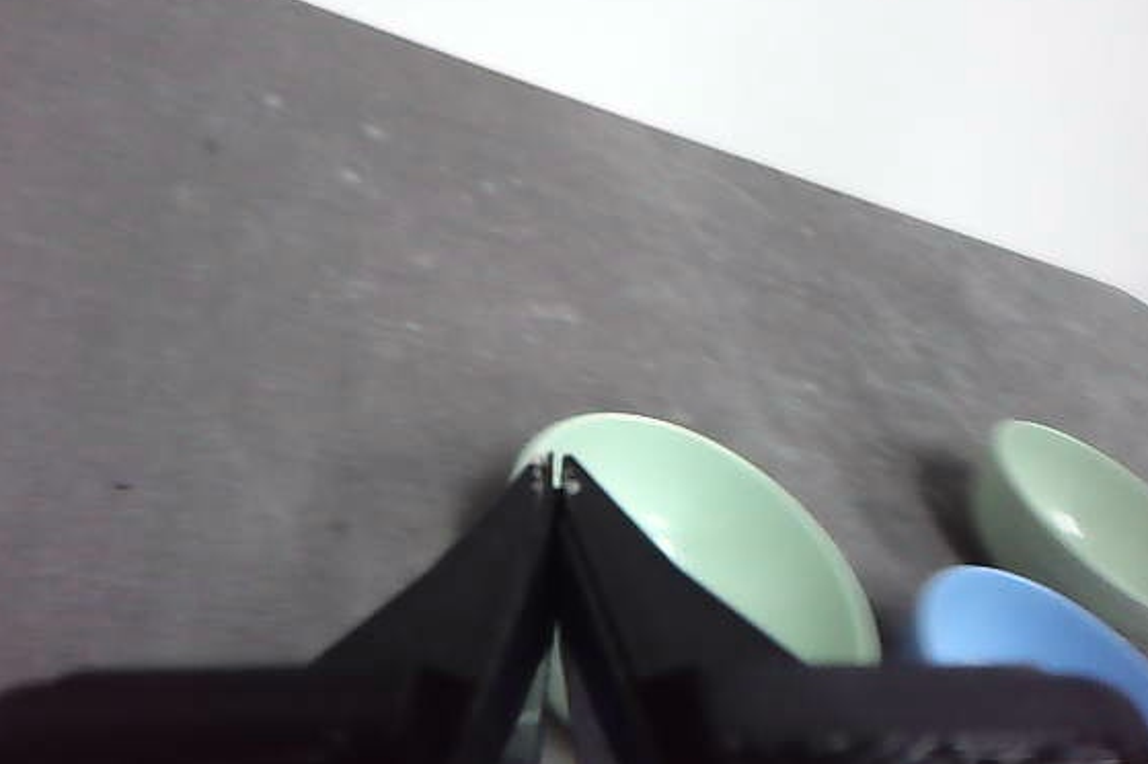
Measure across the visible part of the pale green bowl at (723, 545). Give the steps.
Actual size ≈ 13.7 cm
Edges: (558, 423), (873, 622)
Apparent size = √((873 − 558)² + (622 − 423)²) = 373 px
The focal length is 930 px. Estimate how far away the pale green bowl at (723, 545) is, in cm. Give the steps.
Depth = focal length × actual size / apparent size = 930 × 13.7 / 373 = 34.2 cm
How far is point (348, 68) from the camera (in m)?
0.671
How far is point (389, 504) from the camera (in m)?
0.353
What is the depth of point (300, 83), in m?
0.617
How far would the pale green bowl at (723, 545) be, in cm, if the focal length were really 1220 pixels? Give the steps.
Depth = focal length × actual size / apparent size = 1220 × 13.7 / 373 = 44.8 cm
